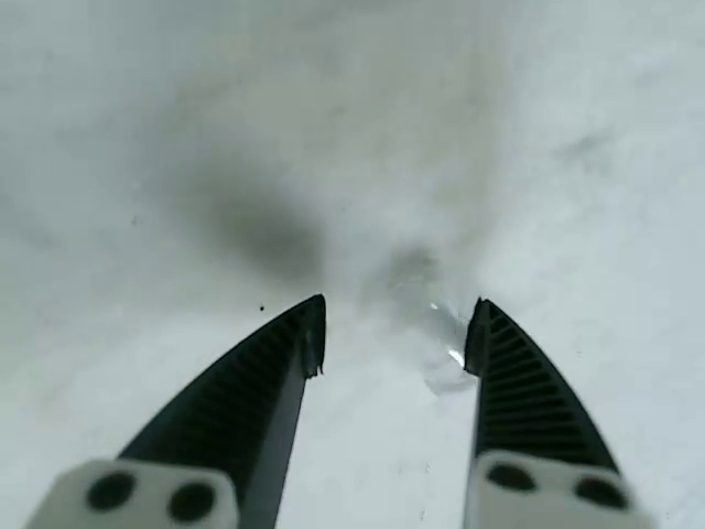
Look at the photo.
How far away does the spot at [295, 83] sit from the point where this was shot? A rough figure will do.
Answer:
About 11 centimetres
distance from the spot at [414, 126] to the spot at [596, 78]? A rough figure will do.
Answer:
About 5 centimetres
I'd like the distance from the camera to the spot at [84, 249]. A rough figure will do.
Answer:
About 12 centimetres
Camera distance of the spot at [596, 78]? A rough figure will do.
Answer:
About 13 centimetres
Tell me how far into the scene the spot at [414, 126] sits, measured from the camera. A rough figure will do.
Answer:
About 12 centimetres
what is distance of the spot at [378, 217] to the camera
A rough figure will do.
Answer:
About 13 centimetres
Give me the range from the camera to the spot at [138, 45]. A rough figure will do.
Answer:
About 10 centimetres
